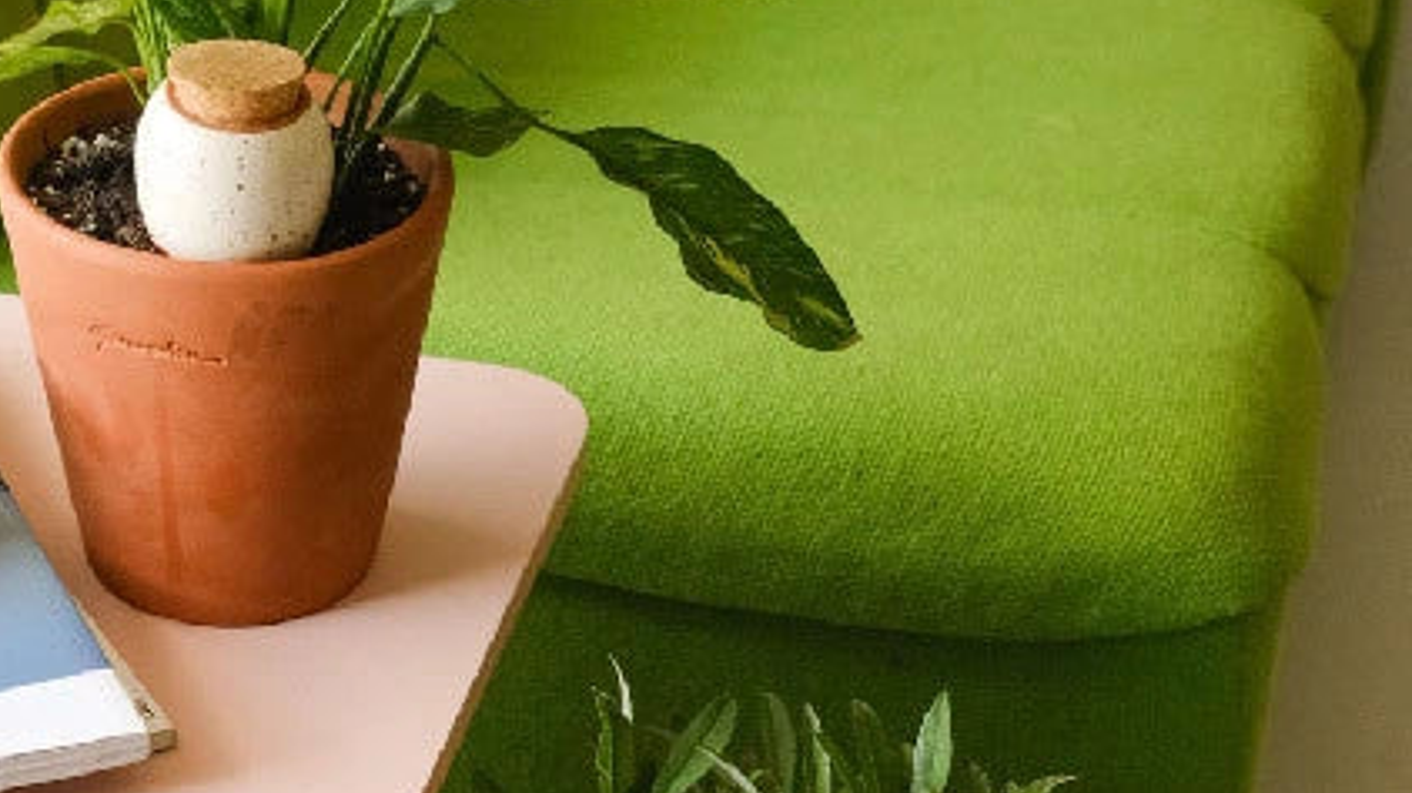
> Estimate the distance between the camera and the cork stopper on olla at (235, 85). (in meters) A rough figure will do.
About 1.2 meters.
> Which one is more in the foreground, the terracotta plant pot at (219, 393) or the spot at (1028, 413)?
The terracotta plant pot at (219, 393).
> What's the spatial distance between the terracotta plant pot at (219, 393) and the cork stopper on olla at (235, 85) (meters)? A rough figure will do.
About 0.1 meters.
